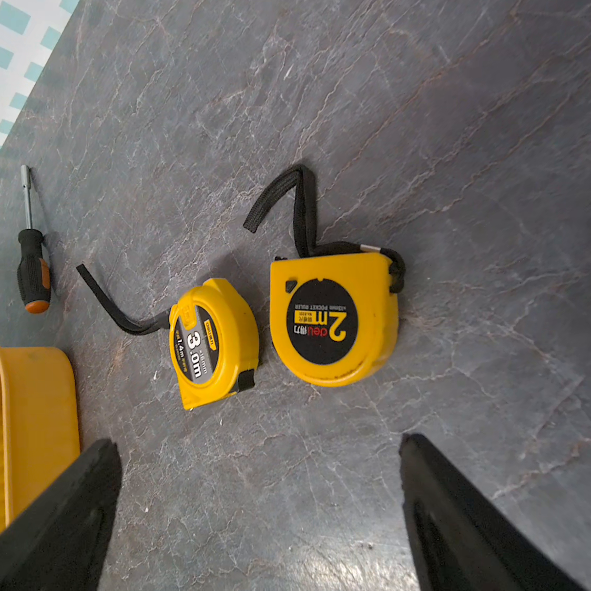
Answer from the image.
tool tip to the tape measure near (335, 316):
73 mm
the screwdriver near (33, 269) left or right of hand:
left
the strap near (103, 298) horizontal side vs hand:
left
camera-to-screwdriver distance:
387 mm
